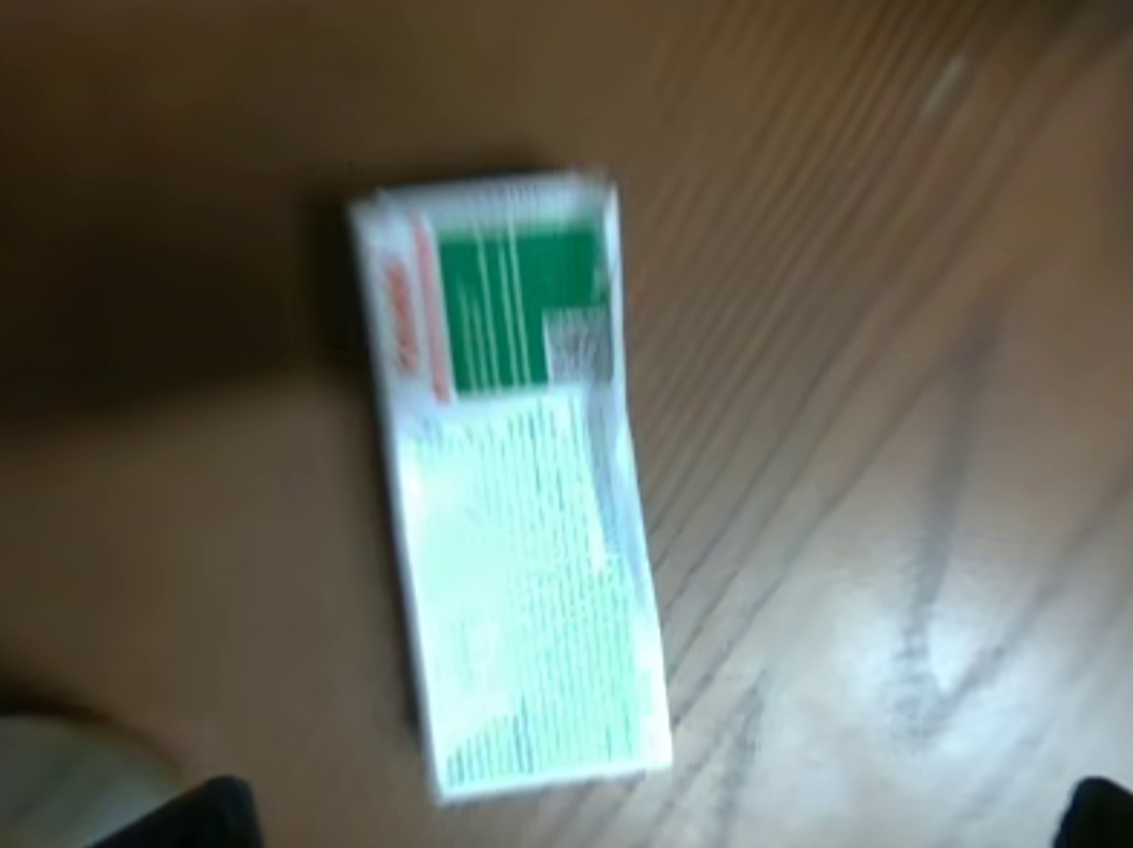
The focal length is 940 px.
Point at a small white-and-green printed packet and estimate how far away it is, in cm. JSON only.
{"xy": [517, 483], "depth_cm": 18.8}
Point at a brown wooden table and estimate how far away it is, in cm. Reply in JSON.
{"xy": [1024, 411], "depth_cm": 24.3}
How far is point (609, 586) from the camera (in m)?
0.196
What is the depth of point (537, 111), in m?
0.204
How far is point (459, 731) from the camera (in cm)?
19.5
